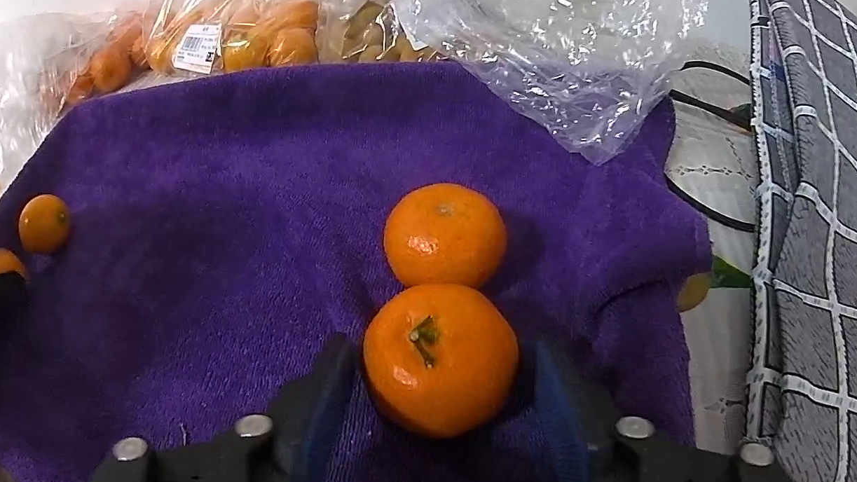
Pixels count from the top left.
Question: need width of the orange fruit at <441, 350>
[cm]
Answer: 3.9 cm

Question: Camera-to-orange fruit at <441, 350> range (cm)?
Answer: 10.0 cm

